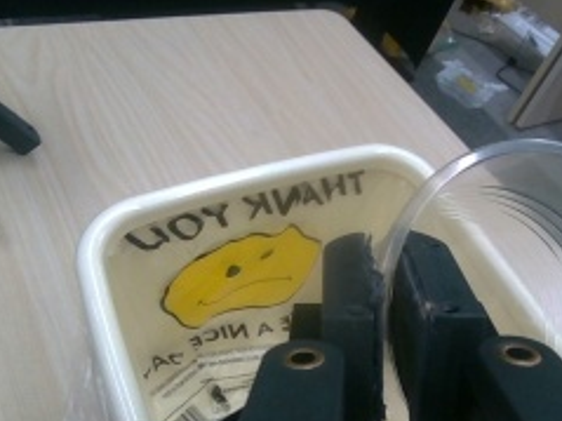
Could you estimate how far the bin at <99, 309> is from the camera?
1: 26 centimeters
2: 17 centimeters
3: 11 centimeters
=> 2
Could you estimate how far the spot at <62, 342> is from the camera?
1: 19 centimeters
2: 31 centimeters
=> 2
Could you estimate how far the spot at <285, 299> is from the camera?
1: 44 centimeters
2: 29 centimeters
3: 66 centimeters
4: 20 centimeters
=> 2
Could you estimate how far the spot at <304, 97> is from the camera?
1: 50 centimeters
2: 33 centimeters
3: 22 centimeters
4: 76 centimeters
=> 1
Could you estimate how far the spot at <201, 130> is from the camera?
1: 44 centimeters
2: 15 centimeters
3: 77 centimeters
4: 25 centimeters
=> 1
